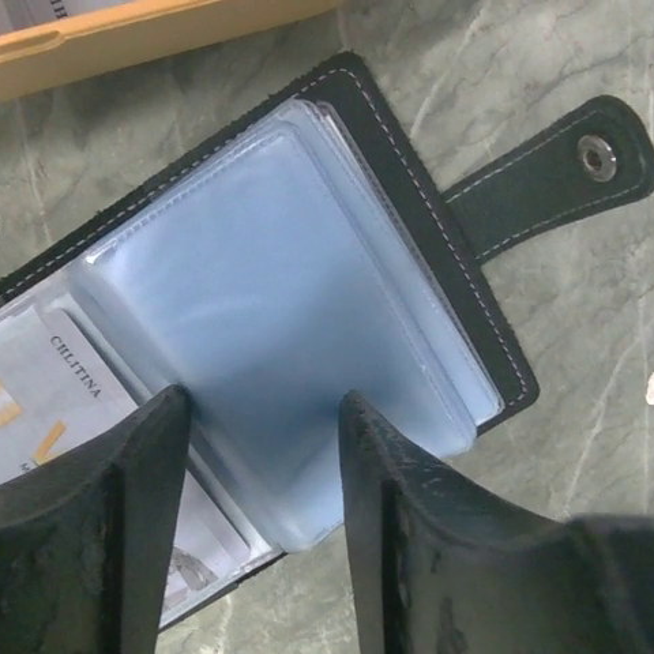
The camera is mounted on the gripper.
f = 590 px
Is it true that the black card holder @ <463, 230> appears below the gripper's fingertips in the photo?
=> No
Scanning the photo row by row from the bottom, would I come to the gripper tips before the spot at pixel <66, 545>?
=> No
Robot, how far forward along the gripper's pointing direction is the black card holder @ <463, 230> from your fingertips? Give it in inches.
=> 1.3 in
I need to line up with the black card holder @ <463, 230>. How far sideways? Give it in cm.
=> Right: 5.1 cm
